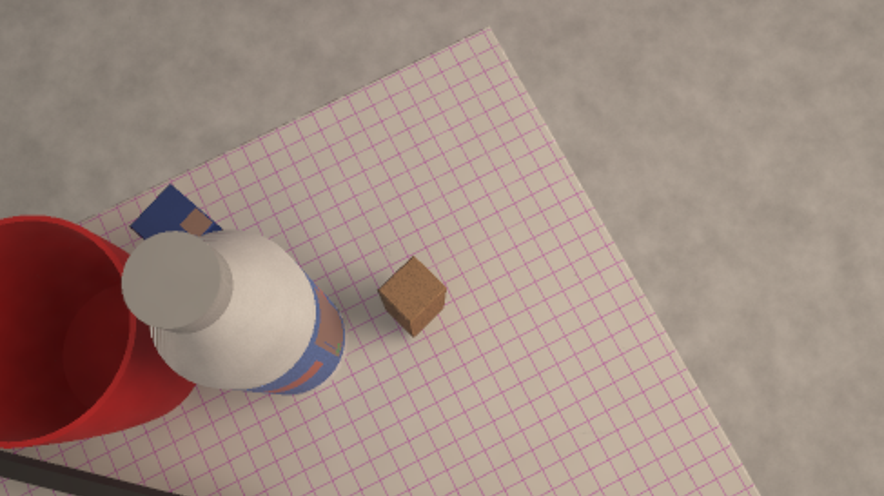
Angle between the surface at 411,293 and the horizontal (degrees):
0
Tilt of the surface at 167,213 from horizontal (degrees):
0
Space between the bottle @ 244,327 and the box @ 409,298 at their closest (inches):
1.0
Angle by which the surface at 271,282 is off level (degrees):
64
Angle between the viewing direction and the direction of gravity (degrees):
14
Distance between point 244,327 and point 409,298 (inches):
4.2
